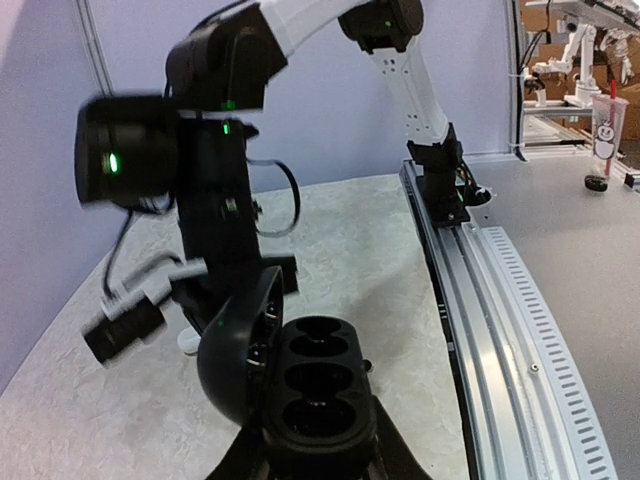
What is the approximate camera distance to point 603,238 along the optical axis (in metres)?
0.424

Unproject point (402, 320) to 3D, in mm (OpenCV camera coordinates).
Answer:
(105, 104, 401)

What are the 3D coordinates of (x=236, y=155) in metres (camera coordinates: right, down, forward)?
(-0.056, -0.055, 0.228)

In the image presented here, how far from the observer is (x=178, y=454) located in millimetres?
291

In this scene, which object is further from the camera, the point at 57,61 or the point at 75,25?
the point at 75,25

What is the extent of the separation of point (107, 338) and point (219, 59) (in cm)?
18.7

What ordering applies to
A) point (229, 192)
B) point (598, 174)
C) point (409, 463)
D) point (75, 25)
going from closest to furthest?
point (409, 463), point (229, 192), point (598, 174), point (75, 25)

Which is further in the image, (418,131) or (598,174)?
(598,174)

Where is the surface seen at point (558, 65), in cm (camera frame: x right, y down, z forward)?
(87.9, -61.9, 92.0)

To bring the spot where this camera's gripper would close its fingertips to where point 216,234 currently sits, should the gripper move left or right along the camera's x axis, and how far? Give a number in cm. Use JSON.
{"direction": "left", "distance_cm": 6.7}

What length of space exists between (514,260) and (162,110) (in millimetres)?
473

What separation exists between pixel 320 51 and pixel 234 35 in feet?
1.870

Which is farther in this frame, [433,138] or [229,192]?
[433,138]

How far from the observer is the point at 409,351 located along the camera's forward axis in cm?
36.0

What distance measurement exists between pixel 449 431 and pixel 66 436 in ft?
1.517

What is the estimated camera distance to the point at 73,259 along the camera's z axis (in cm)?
63.3

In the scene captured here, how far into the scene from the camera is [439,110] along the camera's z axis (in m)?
0.481

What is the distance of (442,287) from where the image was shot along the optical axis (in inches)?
17.17

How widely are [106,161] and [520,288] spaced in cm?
46.2

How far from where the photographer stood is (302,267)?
1.752 feet

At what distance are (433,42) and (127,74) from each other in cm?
76.8

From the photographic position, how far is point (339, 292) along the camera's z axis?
47.0 cm

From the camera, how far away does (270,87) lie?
74.1 cm

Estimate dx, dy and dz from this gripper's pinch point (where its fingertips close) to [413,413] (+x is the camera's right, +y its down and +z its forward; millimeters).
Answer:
(94, 122, 202)

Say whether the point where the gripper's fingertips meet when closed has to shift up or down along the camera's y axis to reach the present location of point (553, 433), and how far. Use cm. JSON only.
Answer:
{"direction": "down", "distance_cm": 13.3}

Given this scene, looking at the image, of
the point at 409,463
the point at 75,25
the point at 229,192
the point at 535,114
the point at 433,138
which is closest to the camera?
the point at 409,463

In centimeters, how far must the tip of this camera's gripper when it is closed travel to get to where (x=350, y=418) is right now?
3.3
